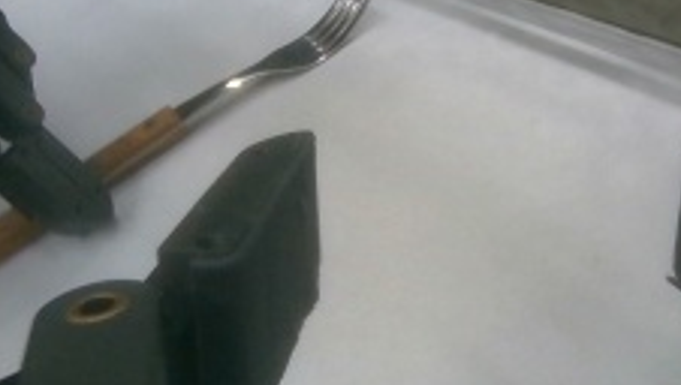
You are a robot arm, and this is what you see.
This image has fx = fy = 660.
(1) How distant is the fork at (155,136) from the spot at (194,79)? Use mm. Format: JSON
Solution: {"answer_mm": 41}
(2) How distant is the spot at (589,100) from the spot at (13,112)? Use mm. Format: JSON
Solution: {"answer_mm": 209}
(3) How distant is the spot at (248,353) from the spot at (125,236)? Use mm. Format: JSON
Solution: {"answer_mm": 206}
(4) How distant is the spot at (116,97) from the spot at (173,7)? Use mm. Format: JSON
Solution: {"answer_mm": 66}
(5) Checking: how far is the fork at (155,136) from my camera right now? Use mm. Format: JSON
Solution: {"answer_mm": 285}
